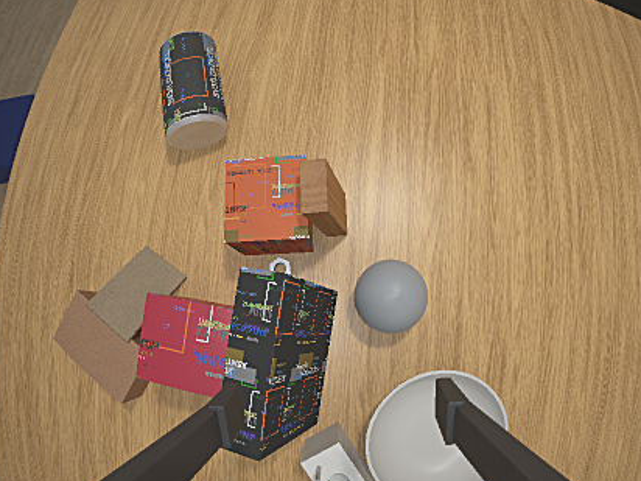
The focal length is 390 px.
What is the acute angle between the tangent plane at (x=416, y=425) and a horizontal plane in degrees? 0
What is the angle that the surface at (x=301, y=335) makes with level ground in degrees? 73
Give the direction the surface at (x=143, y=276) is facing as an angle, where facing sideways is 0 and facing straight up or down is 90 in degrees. 58
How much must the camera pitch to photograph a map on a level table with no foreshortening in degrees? 11
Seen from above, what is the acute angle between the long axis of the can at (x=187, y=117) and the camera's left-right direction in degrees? 75
